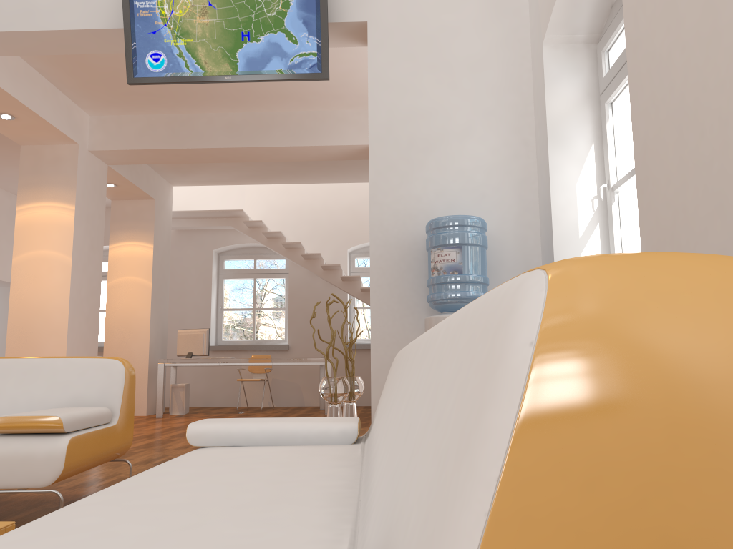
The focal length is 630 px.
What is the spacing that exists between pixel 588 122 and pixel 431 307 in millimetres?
1514

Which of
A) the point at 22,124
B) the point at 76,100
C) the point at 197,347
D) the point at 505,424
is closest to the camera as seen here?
the point at 505,424

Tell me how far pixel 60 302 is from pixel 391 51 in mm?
4341

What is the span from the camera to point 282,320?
12.7 meters

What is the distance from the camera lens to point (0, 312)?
34.1 feet

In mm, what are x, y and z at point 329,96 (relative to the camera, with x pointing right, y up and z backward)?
(-382, 1844, -6580)

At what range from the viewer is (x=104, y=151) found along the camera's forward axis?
275 inches

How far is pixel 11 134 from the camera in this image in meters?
6.47

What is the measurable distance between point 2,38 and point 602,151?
426 centimetres

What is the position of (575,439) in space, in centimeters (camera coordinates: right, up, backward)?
(10, -8, -29)

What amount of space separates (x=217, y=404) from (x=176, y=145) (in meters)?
4.98

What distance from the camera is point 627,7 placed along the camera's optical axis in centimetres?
261

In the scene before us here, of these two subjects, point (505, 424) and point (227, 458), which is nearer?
point (505, 424)

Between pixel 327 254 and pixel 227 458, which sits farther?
pixel 327 254

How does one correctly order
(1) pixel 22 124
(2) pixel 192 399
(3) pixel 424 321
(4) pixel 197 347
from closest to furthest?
(3) pixel 424 321 → (1) pixel 22 124 → (4) pixel 197 347 → (2) pixel 192 399

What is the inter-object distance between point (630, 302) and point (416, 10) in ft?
14.8

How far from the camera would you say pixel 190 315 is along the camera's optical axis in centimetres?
1064

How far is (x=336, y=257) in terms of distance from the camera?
10695mm

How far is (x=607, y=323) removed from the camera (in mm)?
311

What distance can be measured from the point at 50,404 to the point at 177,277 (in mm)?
8023

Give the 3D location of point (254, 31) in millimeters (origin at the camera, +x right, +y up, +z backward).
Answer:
(-757, 1642, -4290)

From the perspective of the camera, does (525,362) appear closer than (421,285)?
Yes

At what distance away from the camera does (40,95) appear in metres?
6.02
